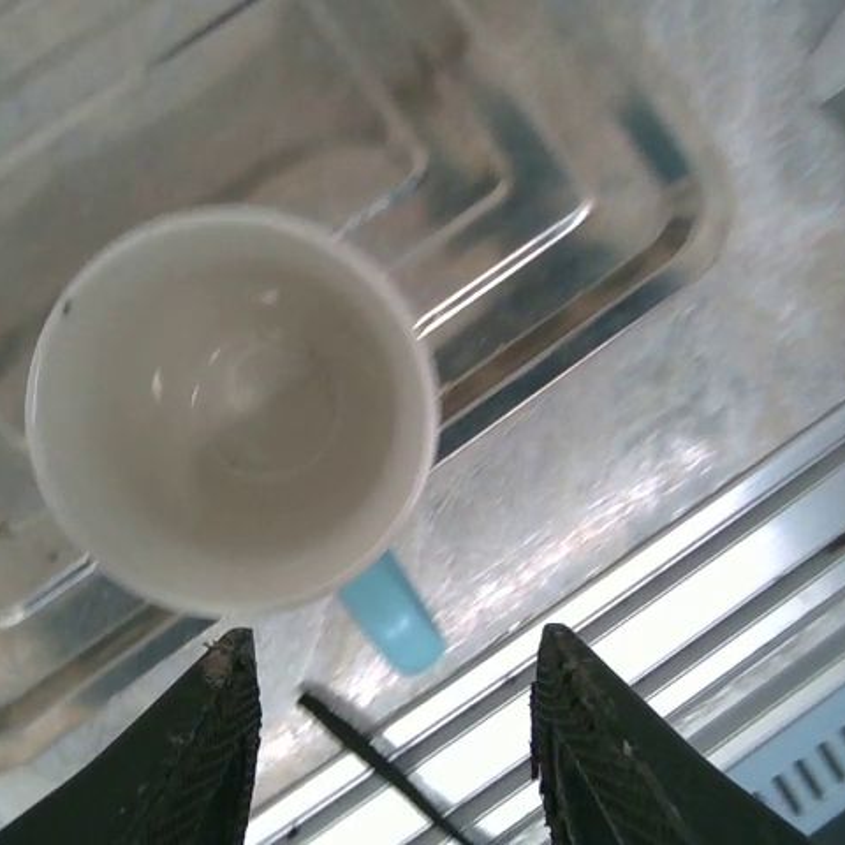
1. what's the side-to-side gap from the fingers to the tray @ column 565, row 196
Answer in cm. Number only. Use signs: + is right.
+6.3
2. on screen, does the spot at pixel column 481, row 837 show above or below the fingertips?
below
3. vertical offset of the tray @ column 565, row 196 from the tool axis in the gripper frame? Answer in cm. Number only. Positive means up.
+3.2
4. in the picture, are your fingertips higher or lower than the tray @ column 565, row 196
lower
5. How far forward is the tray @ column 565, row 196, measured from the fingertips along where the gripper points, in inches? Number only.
7.6
